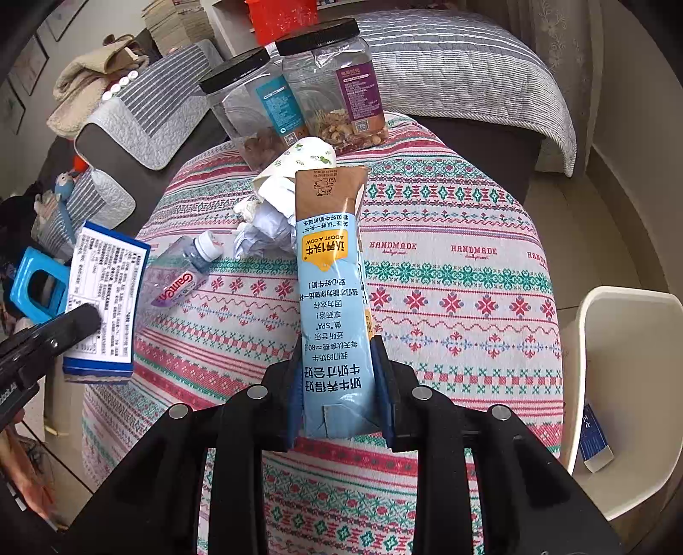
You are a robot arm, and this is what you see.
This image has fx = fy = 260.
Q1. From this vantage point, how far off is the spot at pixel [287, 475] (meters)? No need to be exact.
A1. 0.16m.

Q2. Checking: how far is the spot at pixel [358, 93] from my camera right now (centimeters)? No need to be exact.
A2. 23cm.

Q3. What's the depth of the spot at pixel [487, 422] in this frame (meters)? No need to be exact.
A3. 0.06m.

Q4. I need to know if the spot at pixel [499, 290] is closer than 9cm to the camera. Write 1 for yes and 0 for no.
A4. 0

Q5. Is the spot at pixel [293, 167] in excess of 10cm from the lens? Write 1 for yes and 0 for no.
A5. 1

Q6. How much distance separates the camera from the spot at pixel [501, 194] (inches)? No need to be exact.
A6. 9in.

